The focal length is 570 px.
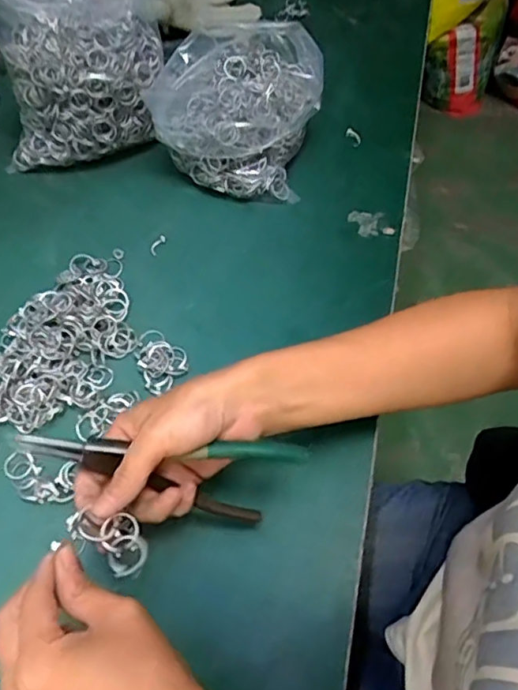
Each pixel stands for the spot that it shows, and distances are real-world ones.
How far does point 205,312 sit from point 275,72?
0.783 ft

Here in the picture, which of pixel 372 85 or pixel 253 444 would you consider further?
pixel 372 85

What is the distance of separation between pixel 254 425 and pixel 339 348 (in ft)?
0.248

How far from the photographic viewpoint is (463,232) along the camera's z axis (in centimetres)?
144.2

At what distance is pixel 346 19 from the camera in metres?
0.696

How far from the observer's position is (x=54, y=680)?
0.822 ft

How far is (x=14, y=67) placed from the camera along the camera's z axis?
50.6cm

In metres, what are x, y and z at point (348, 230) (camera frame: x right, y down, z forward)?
(0.087, -0.111, 0.546)

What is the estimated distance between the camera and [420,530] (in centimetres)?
51.7

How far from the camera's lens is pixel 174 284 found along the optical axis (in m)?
0.519

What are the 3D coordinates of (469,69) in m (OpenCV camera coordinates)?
(0.660, -0.866, 1.742)

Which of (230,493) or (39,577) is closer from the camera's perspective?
(39,577)

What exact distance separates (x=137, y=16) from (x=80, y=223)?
0.202m

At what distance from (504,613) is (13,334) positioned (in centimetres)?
41.5

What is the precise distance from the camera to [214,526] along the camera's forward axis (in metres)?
0.410

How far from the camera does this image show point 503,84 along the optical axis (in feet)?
5.802

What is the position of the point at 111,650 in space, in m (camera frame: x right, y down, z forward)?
(-0.067, 0.140, 0.265)

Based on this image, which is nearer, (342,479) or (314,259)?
(342,479)

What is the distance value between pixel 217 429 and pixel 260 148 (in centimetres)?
31.4

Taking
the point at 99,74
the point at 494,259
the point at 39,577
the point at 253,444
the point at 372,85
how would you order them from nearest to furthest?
the point at 39,577 → the point at 253,444 → the point at 99,74 → the point at 372,85 → the point at 494,259

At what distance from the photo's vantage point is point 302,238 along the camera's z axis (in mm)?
545

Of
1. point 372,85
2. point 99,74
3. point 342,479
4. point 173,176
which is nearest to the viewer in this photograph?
point 342,479

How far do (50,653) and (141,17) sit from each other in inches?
20.79
